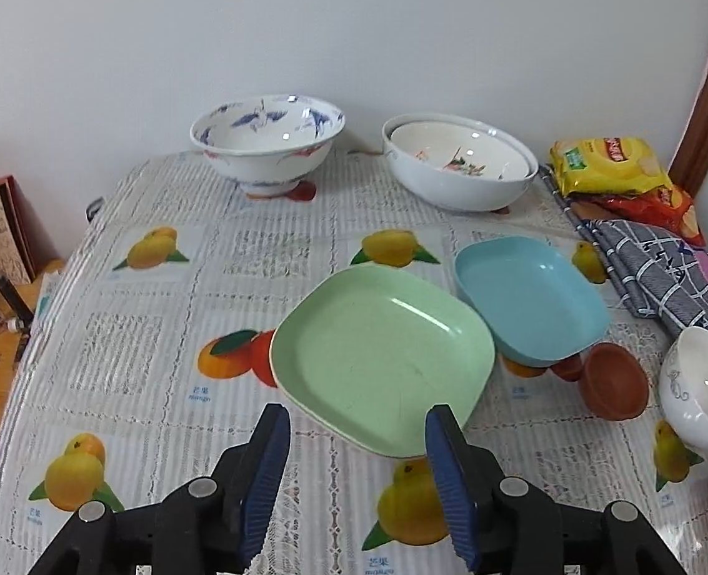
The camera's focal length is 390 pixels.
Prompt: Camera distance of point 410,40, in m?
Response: 0.440

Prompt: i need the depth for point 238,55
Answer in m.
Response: 0.436

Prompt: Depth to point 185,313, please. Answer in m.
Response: 0.309

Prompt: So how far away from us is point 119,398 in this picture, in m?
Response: 0.247

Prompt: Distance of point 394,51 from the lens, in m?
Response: 0.452

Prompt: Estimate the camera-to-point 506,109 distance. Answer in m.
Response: 0.509

